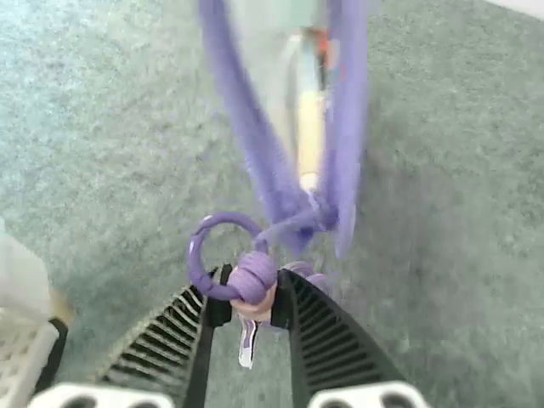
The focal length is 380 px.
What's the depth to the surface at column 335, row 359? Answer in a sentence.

The scene depth at the surface at column 335, row 359 is 8.7 cm.

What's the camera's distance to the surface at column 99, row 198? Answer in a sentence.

Seen from the camera, the surface at column 99, row 198 lies at a depth of 29.4 cm.

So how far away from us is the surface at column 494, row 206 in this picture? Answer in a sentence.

The surface at column 494, row 206 lies at roughly 28.4 cm from the camera.

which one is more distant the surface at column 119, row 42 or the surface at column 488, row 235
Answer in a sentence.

Of the surface at column 119, row 42 and the surface at column 488, row 235, the more distant from the viewpoint is the surface at column 119, row 42.

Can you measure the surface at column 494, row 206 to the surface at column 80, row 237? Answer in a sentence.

The straight-line distance between the surface at column 494, row 206 and the surface at column 80, row 237 is 30.3 cm.

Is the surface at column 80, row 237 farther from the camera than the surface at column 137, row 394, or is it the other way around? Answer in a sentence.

Of the surface at column 80, row 237 and the surface at column 137, row 394, the one farther from the camera is the surface at column 80, row 237.

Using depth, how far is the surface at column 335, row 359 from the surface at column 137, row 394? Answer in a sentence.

distance from the surface at column 335, row 359 to the surface at column 137, row 394 is roughly 4.2 cm

